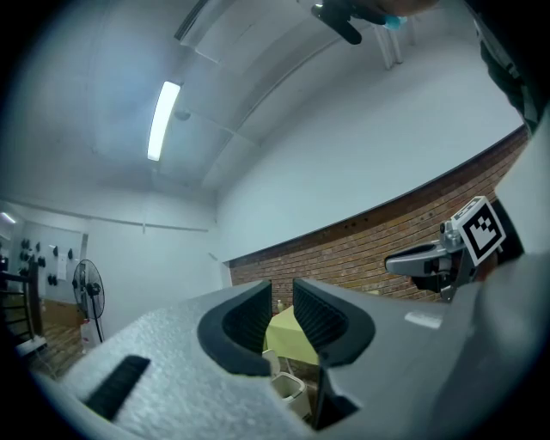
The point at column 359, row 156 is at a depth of 100.4 cm.
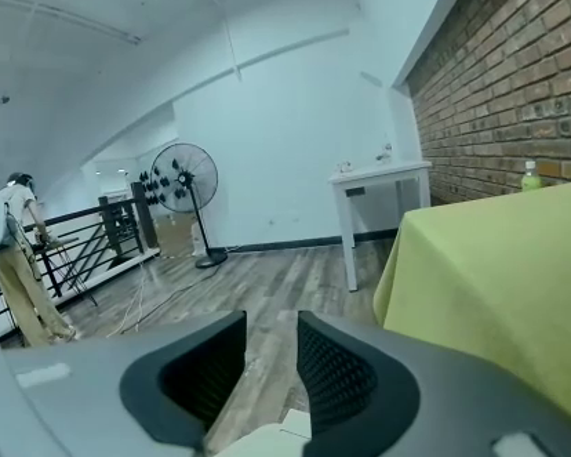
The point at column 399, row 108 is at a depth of 153.6 cm.
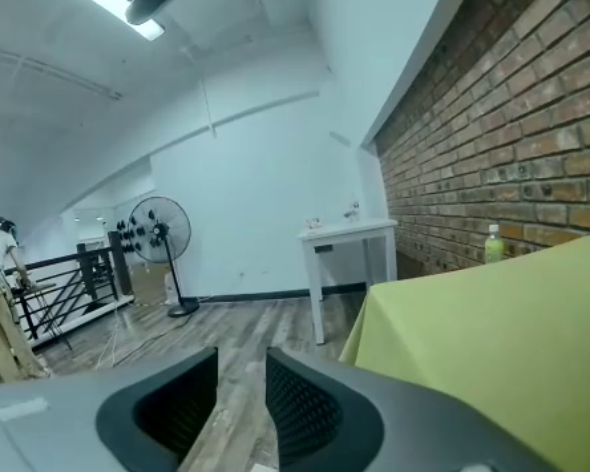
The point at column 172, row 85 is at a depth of 202.5 cm.
